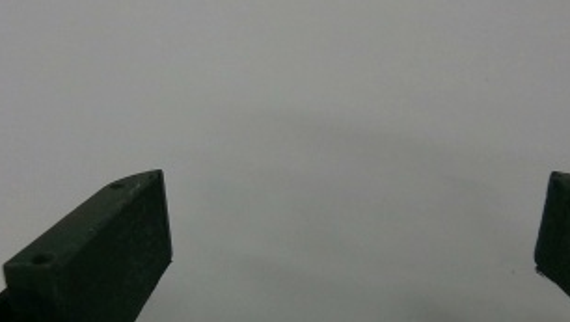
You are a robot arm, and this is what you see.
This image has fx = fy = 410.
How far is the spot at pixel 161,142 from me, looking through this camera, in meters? About 0.155 meters.
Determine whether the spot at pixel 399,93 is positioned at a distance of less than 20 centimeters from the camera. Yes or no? Yes.
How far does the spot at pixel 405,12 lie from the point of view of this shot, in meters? About 0.210 meters.
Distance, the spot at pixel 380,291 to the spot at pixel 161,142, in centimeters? About 9.5 centimeters.
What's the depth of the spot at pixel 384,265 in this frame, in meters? About 0.123 meters.
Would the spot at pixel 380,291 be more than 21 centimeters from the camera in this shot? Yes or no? No.
